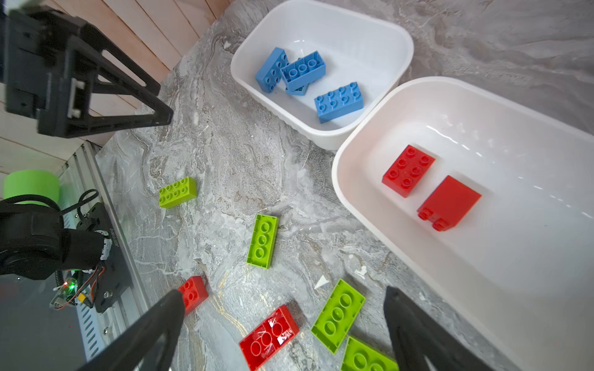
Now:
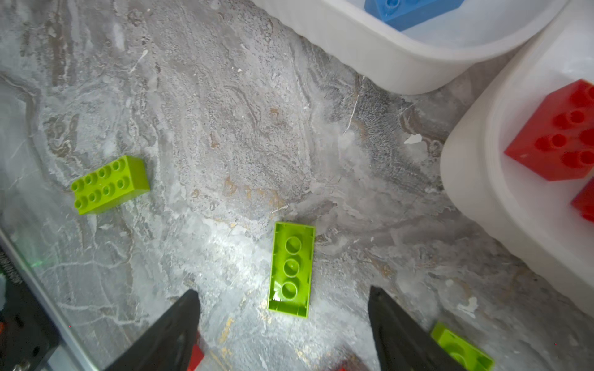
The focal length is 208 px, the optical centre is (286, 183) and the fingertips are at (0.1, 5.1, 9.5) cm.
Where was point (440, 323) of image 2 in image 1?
[342, 280]
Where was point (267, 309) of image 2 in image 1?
[248, 267]
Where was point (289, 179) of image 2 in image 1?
[269, 193]
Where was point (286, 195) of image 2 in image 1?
[267, 202]
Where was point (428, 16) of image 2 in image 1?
[342, 113]
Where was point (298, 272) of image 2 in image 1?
[266, 243]
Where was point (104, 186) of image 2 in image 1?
[175, 191]
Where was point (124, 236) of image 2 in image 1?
[178, 222]
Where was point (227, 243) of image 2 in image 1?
[232, 228]
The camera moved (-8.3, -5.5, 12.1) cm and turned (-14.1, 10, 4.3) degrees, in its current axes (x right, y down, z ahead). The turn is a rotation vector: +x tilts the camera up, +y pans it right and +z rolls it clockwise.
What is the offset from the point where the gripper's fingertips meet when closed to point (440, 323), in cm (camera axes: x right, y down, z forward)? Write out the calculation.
Match in image 1: (342, 280)
Lens distortion: small
Corrected for the turn = (342, 280) rotated by (14.1, -10, -4.3) degrees = (306, 218)
Disparity in x = 306 - 440 = -134 px
Pixels from centre = 306 - 286 = 20 px
Depth = (focal length * move right - pixels from centre * move ahead) / disparity = (208 * (-8.3) - 20 * 12.1) / (-134) = (-1726.4 - 242) / (-134) = -1968.4 / (-134) = 14.7 cm
Right of the camera: about 10.9 cm
Down from the camera: about 9.3 cm
From the fingertips = (right, down, depth) - fingertips = (10.9, 9.3, 14.7) - (0.1, 5.1, 9.5) = (10.8, 4.2, 5.2) cm
Between the fingers? no
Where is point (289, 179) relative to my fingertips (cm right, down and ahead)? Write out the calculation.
Match in image 1: (269, 193)
Lens distortion: small
Corrected for the turn = (269, 193) rotated by (14.1, -10, -4.3) degrees = (230, 143)
Disparity in x = 230 - 289 = -59 px
Pixels from centre = 230 - 286 = -56 px
Depth = (focal length * move right - pixels from centre * move ahead) / disparity = (208 * (-8.3) - (-56) * 12.1) / (-59) = (-1726.4 - (-677.6)) / (-59) = -1048.8 / (-59) = 17.8 cm
Right of the camera = (x - centre x) * depth / focal length = (289 - 286) * 17.8 / 208 = 0.3 cm
Down from the camera = (y - centre y) * depth / focal length = (179 - 183) * 17.8 / 208 = -0.3 cm
From the fingertips = (right, down, depth) - fingertips = (0.3, -0.3, 17.8) - (0.1, 5.1, 9.5) = (0.2, -5.4, 8.3) cm
Between the fingers? no
